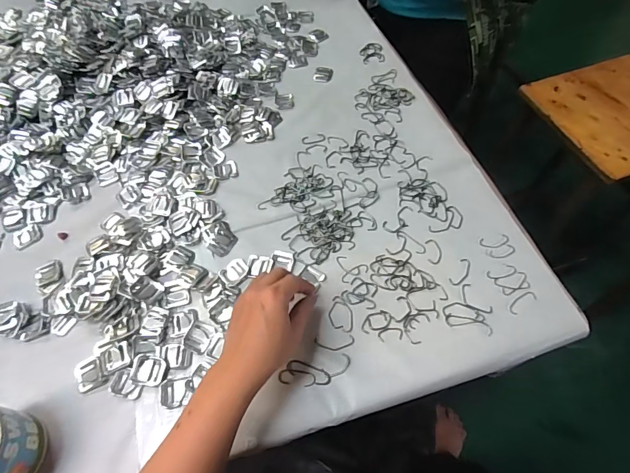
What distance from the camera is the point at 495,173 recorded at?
4.564 feet

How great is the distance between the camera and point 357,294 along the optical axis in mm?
459

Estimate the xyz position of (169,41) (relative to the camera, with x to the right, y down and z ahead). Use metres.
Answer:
(-0.259, -0.348, 0.670)

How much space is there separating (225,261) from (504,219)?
373mm

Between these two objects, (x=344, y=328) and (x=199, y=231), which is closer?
(x=344, y=328)

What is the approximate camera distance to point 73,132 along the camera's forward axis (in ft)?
1.978

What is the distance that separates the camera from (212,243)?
502 mm

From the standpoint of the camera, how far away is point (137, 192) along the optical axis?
1.815 feet

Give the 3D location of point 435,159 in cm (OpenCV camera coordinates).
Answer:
(17.6, -11.3, 55.1)

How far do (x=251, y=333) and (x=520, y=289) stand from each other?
32.2 centimetres

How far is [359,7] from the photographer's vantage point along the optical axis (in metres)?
0.757

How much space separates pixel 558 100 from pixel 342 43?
1.650 ft

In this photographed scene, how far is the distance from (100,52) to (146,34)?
0.279 ft

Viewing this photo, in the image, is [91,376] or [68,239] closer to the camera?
[91,376]

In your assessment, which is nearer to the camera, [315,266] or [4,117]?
[315,266]

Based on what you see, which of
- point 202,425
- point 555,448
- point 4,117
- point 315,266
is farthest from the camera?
point 555,448

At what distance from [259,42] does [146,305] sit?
531mm

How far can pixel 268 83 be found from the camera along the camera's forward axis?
660 mm

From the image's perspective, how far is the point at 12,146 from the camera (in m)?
0.576

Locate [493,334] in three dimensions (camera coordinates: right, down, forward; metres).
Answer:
(0.202, 0.111, 0.425)

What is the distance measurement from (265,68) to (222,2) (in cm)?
24.4

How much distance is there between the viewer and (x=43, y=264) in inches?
19.80

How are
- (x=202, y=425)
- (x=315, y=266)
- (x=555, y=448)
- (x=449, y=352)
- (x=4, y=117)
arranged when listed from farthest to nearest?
(x=555, y=448)
(x=4, y=117)
(x=315, y=266)
(x=449, y=352)
(x=202, y=425)
